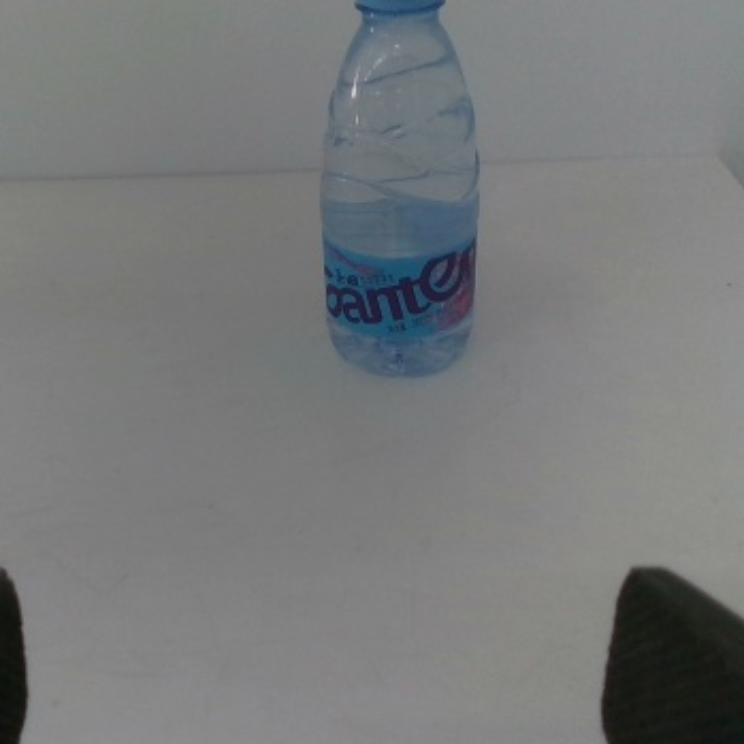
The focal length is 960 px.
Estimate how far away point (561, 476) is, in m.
0.36
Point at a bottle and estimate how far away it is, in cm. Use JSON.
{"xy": [399, 178], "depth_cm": 36.0}
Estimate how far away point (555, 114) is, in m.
0.58
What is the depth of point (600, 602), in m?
0.31
